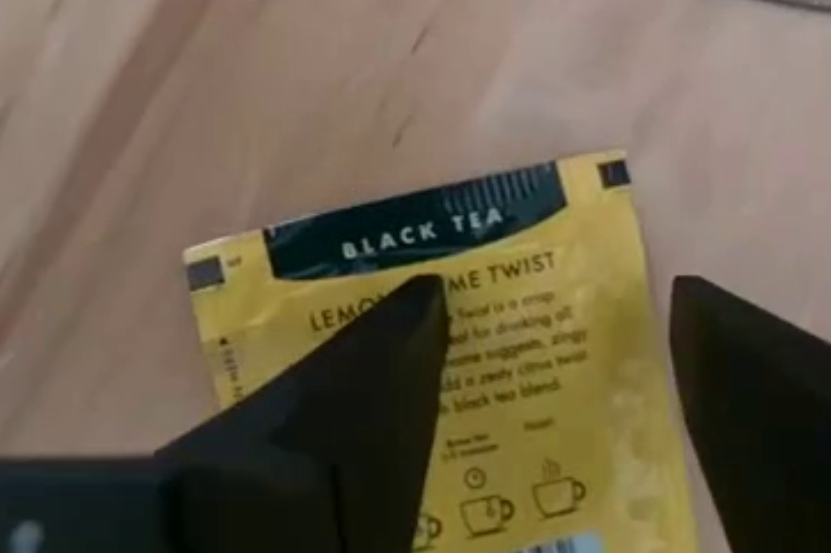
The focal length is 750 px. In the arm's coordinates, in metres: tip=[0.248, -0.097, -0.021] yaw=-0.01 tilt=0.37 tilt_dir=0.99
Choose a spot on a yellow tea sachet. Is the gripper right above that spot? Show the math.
Yellow tea sachet: pixel (508, 283)
Where the gripper would land: (559, 315)
Offset right in the picture ≈ -0.009 m
Offset up in the picture ≈ 0.007 m
Picture right, in the arm's axes = (cos(yaw), sin(yaw)) = (cos(-0.01), sin(-0.01)) = (1.000, -0.010)
Picture up, in the arm's axes = (-sin(yaw), cos(yaw)) = (0.010, 1.000)
Move = offset right × picture right + offset up × picture up = -0.009 × (1.000, -0.010) + 0.007 × (0.010, 1.000) = (-0.009, 0.007) m
New position = tip + move = (0.248, -0.097) + (-0.009, 0.007) = (0.239, -0.090) m
Length of the move = √((-0.009)² + 0.007²) = 0.011 m
Lined up (within 0.02 m)? 0.011 < 0.02, so yes
